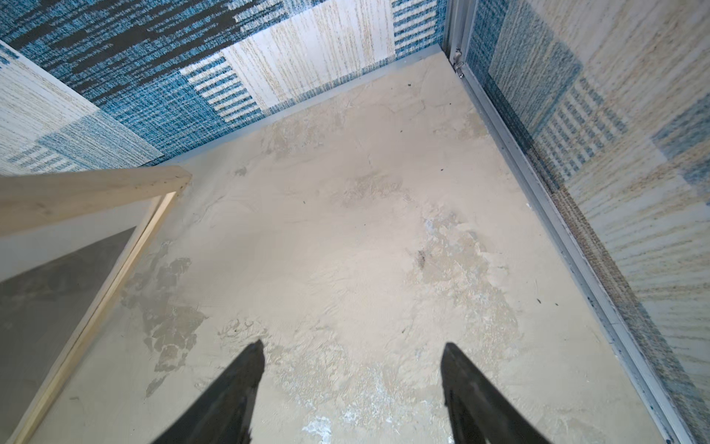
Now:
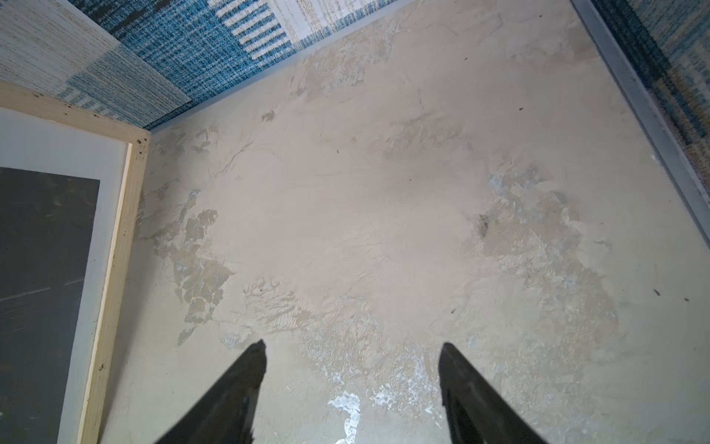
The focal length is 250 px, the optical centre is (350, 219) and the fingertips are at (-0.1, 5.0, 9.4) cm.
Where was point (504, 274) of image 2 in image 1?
[439, 296]
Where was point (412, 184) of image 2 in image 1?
[366, 228]
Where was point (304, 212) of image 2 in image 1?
[276, 255]
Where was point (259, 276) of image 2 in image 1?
[233, 317]
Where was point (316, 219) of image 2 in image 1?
[286, 261]
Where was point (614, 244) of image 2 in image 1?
[510, 268]
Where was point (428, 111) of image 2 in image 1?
[375, 170]
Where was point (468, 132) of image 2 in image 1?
[406, 186]
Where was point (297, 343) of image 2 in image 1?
[271, 377]
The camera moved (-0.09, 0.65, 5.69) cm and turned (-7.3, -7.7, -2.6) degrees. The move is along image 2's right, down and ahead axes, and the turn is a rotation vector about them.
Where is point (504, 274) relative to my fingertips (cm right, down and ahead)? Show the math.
Match in image 1: (439, 296)
Lens distortion: small
Corrected for the turn = (439, 296) rotated by (7.3, 7.7, 2.6) degrees = (472, 270)
Disparity in x = 472 - 504 = -32 px
Pixels from centre = 472 - 350 = 122 px
Depth = (focal length × move right - pixels from centre × move ahead) / disparity = (250 × (-0.09) - 122 × 5.69) / (-32) = (-22.5 - 694.18) / (-32) = -716.68 / (-32) = 22.4 cm
Right of the camera ≈ 13.8 cm
Down from the camera ≈ 4.6 cm
Offset = (right, down, depth) - fingertips = (13.8, 4.6, 22.4) - (-0.1, 5.0, 9.4) = (13.9, -0.4, 13.0) cm
Between the fingers? no
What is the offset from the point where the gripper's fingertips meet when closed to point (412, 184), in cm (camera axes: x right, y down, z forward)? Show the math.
Match in image 1: (366, 228)
Lens distortion: small, but non-square pixels can throw off triangulation
Depth by eye ≈ 27.2 cm
Right of the camera ≈ 6.7 cm
Down from the camera ≈ -3.6 cm
Offset = (right, down, depth) - fingertips = (6.7, -3.6, 27.2) - (-0.1, 5.0, 9.4) = (6.8, -8.6, 17.8) cm
Between the fingers? no
